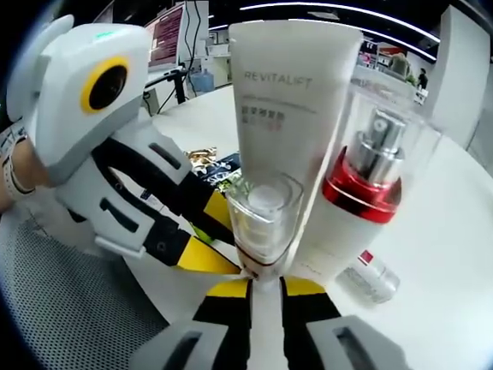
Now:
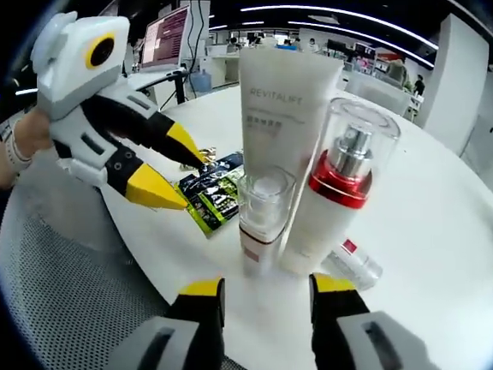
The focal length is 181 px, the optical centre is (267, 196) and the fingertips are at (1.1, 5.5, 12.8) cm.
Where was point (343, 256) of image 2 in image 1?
[359, 268]
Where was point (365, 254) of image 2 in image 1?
[382, 264]
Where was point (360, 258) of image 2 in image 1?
[377, 268]
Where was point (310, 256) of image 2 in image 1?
[321, 273]
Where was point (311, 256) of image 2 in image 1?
[324, 273]
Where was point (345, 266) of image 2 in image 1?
[360, 278]
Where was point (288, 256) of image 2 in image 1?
[294, 273]
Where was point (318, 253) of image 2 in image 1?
[332, 270]
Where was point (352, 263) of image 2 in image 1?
[368, 274]
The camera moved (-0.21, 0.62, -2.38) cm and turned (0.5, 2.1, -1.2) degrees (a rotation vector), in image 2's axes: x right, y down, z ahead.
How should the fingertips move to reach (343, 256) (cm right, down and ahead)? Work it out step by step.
Same point in image 1: (359, 268)
Lens distortion: too large to triangulate
Depth by eye ≈ 17.0 cm
Right of the camera ≈ 8.0 cm
Down from the camera ≈ 6.3 cm
Offset = (right, down, depth) - fingertips = (8.0, 6.3, 17.0) - (1.1, 5.5, 12.8) = (6.9, 0.8, 4.2) cm
Between the fingers? no
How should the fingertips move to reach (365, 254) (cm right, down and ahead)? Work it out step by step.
Same point in image 1: (382, 264)
Lens distortion: too large to triangulate
Depth by eye ≈ 16.6 cm
Right of the camera ≈ 10.4 cm
Down from the camera ≈ 6.2 cm
Offset = (right, down, depth) - fingertips = (10.4, 6.2, 16.6) - (1.1, 5.5, 12.8) = (9.3, 0.7, 3.8) cm
Between the fingers? no
